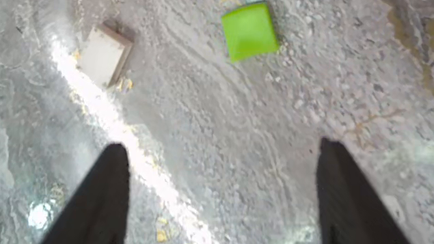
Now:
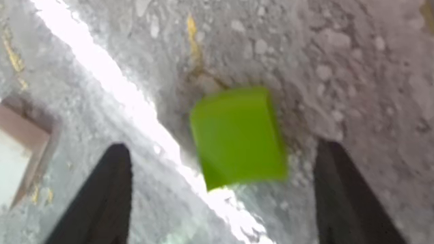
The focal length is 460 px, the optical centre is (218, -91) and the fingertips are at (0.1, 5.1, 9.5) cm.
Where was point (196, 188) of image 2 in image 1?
[224, 71]
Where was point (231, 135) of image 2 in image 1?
[246, 35]
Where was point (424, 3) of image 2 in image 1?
out of view
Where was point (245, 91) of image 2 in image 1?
[253, 7]
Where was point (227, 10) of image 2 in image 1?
out of view
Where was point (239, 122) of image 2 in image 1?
[250, 27]
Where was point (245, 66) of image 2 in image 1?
out of view
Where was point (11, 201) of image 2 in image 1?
[105, 90]
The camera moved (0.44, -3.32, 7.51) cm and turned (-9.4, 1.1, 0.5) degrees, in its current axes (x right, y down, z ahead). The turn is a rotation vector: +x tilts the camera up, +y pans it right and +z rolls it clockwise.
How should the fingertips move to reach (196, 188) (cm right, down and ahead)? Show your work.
Match in image 1: (224, 71)
Lens distortion: small
Without the rotation = (224, 71) rotated by (9.4, -1.1, -0.5) degrees = (216, -10)
Disparity in y = -10 − 188 = -198 px
Pixels from centre = -10 − (-91) = 81 px
Depth = (focal length × move down − pixels from centre × move ahead) / disparity = (460 × (-3.32) − 81 × 7.51) / (-198) = (-1527.2 − 608.31) / (-198) = -2135.51 / (-198) = 10.8 cm
Right of the camera ≈ -0.5 cm
Down from the camera ≈ 6.1 cm
From the fingertips = (right, down, depth) − fingertips = (-0.5, 6.1, 10.8) − (0.1, 5.1, 9.5) = (-0.6, 1.0, 1.3) cm
Is that point where the fingertips would close? maybe
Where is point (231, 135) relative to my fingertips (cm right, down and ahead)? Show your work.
Match in image 1: (246, 35)
Lens distortion: small
Without the rotation = (246, 35) rotated by (9.4, -1.1, -0.5) degrees = (237, -44)
Disparity in y = -44 − 135 = -179 px
Pixels from centre = -44 − (-91) = 47 px
Depth = (focal length × move down − pixels from centre × move ahead) / disparity = (460 × (-3.32) − 47 × 7.51) / (-179) = (-1527.2 − 352.97) / (-179) = -1880.17 / (-179) = 10.5 cm
Right of the camera ≈ 0.3 cm
Down from the camera ≈ 4.8 cm
From the fingertips = (right, down, depth) − fingertips = (0.3, 4.8, 10.5) − (0.1, 5.1, 9.5) = (0.2, -0.3, 1.0) cm
Is that point where the fingertips would close? maybe
